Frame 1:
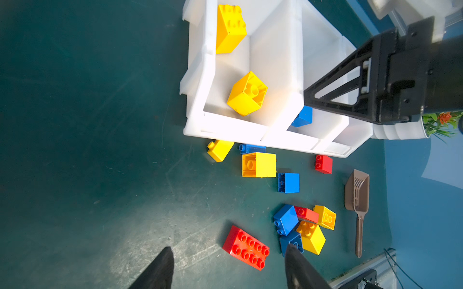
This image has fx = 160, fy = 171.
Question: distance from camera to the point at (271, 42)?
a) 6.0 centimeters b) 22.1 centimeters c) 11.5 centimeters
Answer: b) 22.1 centimeters

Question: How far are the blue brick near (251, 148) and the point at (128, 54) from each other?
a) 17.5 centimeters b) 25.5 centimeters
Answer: a) 17.5 centimeters

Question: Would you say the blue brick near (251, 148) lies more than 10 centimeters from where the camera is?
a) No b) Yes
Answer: b) Yes

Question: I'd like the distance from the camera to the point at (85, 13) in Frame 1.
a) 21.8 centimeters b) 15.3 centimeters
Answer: b) 15.3 centimeters

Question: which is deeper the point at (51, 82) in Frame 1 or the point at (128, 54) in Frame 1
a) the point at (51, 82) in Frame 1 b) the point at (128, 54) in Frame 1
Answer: b) the point at (128, 54) in Frame 1

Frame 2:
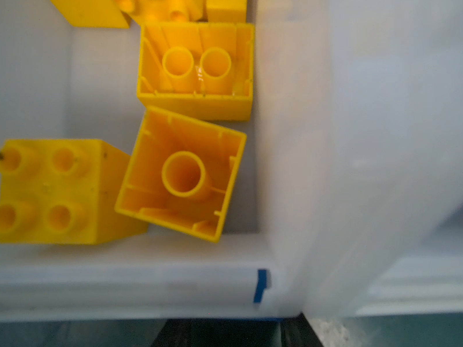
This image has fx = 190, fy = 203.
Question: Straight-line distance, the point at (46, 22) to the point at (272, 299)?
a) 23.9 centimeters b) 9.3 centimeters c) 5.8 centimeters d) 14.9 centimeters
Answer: d) 14.9 centimeters

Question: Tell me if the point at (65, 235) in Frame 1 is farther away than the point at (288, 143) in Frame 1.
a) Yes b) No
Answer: b) No

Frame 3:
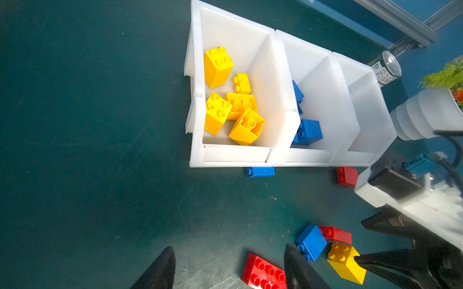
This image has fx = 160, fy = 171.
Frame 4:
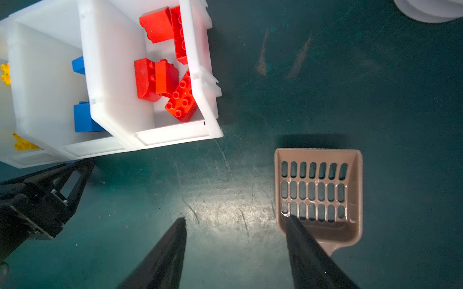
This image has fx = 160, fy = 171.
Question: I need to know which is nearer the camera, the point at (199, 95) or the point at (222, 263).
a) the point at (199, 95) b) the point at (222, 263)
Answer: a) the point at (199, 95)

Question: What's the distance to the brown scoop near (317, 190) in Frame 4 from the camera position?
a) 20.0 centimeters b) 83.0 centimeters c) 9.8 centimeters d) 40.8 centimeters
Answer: a) 20.0 centimeters

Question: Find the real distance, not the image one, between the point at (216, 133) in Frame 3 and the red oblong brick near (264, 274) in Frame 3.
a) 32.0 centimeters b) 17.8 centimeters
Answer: b) 17.8 centimeters

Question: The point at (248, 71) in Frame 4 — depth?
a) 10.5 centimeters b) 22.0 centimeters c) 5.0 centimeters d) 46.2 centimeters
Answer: b) 22.0 centimeters

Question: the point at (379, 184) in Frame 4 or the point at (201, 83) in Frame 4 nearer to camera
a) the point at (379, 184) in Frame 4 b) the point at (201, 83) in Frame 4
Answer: b) the point at (201, 83) in Frame 4

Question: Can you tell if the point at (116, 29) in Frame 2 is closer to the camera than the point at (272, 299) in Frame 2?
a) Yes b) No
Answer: b) No

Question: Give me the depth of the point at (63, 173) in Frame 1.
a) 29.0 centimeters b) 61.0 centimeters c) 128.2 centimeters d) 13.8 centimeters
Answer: d) 13.8 centimeters

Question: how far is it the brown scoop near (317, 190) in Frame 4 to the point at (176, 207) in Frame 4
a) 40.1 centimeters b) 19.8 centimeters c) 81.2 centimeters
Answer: b) 19.8 centimeters

